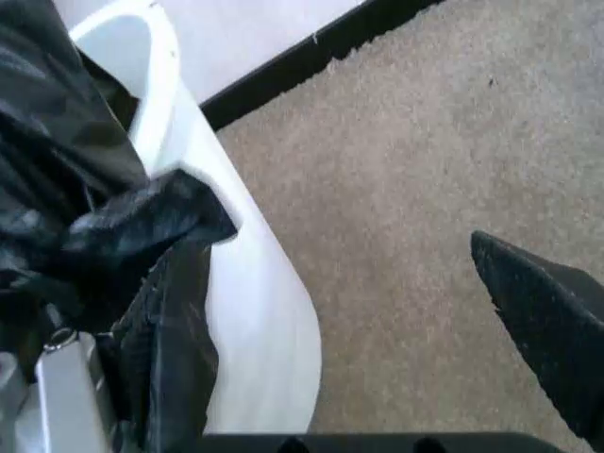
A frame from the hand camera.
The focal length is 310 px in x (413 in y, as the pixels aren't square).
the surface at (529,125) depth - 34cm
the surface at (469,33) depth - 42cm
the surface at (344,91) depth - 49cm
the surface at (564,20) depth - 37cm
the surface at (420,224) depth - 35cm
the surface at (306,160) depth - 47cm
